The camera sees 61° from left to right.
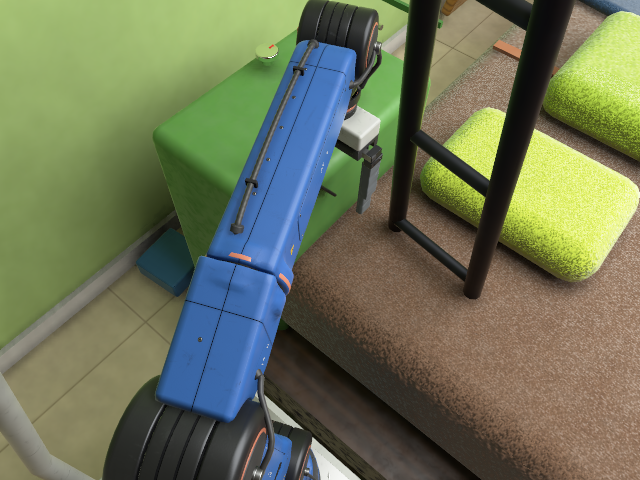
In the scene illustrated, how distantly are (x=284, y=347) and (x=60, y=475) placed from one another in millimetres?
679

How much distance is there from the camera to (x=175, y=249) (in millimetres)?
1886

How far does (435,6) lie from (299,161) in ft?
1.186

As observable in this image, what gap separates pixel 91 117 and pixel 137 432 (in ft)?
3.954

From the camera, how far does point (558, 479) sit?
3.561 ft

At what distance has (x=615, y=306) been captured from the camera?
4.179 feet

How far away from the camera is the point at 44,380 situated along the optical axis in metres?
1.703

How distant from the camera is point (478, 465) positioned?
125.2cm

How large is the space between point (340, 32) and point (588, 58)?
121.1 cm

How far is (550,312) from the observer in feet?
4.138

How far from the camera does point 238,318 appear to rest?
0.469 m

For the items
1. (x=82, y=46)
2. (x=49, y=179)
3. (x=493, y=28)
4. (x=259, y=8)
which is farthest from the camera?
(x=493, y=28)

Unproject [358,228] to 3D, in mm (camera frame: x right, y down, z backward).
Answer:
(98, -29, -1380)

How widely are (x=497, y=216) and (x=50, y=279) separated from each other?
4.459ft

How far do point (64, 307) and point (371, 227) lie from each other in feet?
3.498

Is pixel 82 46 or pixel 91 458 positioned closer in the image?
pixel 82 46

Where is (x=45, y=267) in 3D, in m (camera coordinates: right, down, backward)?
(-0.822, 0.082, -1.627)

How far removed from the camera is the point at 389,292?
4.201 feet

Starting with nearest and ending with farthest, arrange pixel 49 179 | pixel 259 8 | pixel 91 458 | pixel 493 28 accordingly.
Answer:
1. pixel 49 179
2. pixel 91 458
3. pixel 259 8
4. pixel 493 28

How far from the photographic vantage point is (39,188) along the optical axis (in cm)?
144.5

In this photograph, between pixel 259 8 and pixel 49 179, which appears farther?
pixel 259 8

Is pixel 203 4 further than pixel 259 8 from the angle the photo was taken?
No

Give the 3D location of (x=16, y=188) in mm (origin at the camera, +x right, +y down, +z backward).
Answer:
(-775, -132, -1388)
